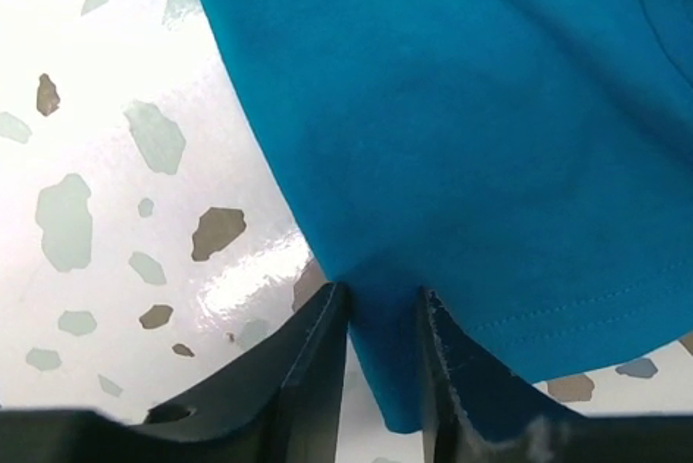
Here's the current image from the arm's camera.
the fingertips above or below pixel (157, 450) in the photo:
above
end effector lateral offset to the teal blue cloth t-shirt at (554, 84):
right by 43 millimeters
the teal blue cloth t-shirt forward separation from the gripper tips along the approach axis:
34 millimeters
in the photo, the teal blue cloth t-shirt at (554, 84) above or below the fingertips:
above
